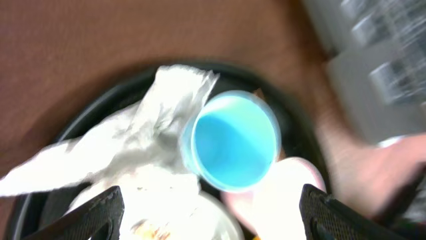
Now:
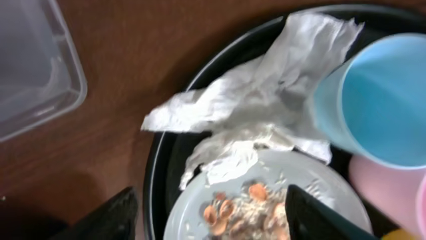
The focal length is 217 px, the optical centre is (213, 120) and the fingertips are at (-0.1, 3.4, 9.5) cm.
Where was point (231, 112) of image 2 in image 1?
[112, 158]
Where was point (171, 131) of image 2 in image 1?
[38, 191]
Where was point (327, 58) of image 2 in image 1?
[193, 104]
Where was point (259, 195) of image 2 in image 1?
[147, 235]
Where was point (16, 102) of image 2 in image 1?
out of view
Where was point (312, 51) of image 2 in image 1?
[181, 99]
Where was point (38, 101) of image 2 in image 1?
out of view
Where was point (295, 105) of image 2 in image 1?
[172, 145]
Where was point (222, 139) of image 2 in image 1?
[102, 188]
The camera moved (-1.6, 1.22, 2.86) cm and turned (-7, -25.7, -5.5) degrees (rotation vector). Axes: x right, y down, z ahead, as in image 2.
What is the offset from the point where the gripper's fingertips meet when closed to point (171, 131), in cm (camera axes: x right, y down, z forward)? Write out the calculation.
In image 1: (38, 191)
Lens distortion: small
Corrected for the turn = (38, 191) rotated by (7, 25.7, 5.5) degrees = (161, 142)
Parallax in y = 142 − 131 = 11 px
Pixels from centre = 142 − 120 = 22 px
Depth = (focal length × move down − pixels from centre × move ahead) / parallax = (217 × 1.22 − 22 × 2.86) / 11 = (264.74 − 62.92) / 11 = 201.82 / 11 = 18.3 cm
Right of the camera = (x − centre x) × depth / focal length = (171 − 213) × 18.3 / 217 = -3.5 cm
Down from the camera = (y − centre y) × depth / focal length = (131 − 120) × 18.3 / 217 = 0.9 cm
Offset = (right, down, depth) − fingertips = (-3.5, 0.9, 18.3) − (-0.1, 3.4, 9.5) = (-3.4, -2.5, 8.8) cm
Between the fingers? no
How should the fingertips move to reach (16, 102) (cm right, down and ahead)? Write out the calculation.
In image 1: out of view, so can't triangulate
Depth ≈ 20.6 cm
Right of the camera ≈ -19.0 cm
Down from the camera ≈ -1.8 cm
Offset = (right, down, depth) − fingertips = (-19.0, -1.8, 20.6) − (-0.1, 3.4, 9.5) = (-18.9, -5.2, 11.1) cm
Between the fingers? no
